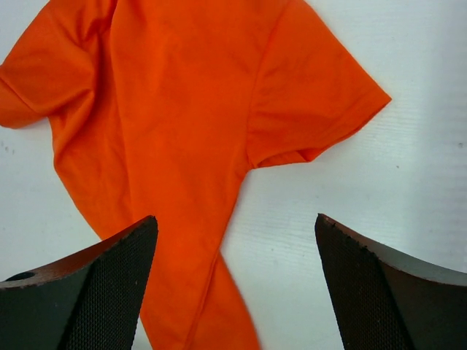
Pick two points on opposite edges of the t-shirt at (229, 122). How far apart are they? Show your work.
Real size ≈ 36.8 cm
Endpoints: (87, 220), (341, 46)
Size in pixels = √((341 − 87)² + (220 − 46)²) = 308 px
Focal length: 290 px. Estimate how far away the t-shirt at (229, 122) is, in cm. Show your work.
Depth = focal length × real size / size in pixels = 290 × 36.8 / 308 = 34.6 cm
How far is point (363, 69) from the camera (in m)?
0.273
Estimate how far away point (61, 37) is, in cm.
32.9
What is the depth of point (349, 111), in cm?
27.5
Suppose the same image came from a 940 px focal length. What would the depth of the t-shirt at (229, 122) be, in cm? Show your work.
Depth = focal length × real size / size in pixels = 940 × 36.8 / 308 = 112.3 cm
